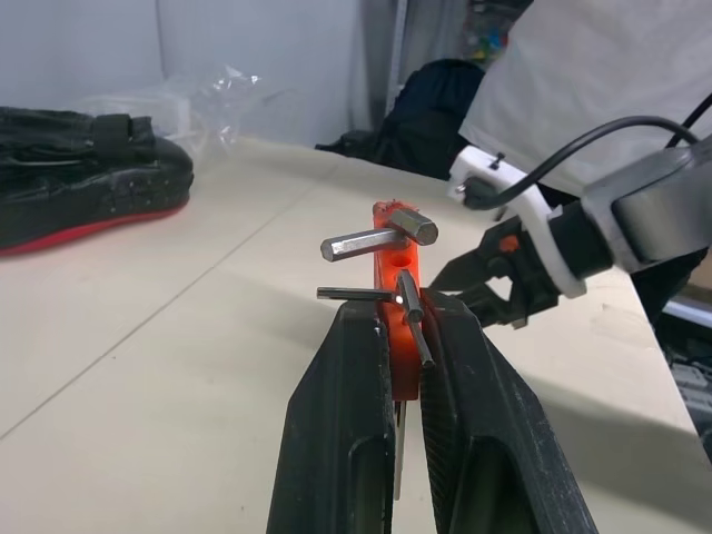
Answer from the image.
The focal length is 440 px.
The red holder at pixel (391, 285) vs the point at (662, 48), which is nearer the lens?
Answer: the red holder at pixel (391, 285)
The point at (523, 302) vs the point at (11, 236), which is nearer the lens?
Answer: the point at (523, 302)
The point at (676, 461) vs the point at (461, 303), which is nearer the lens?
Answer: the point at (461, 303)
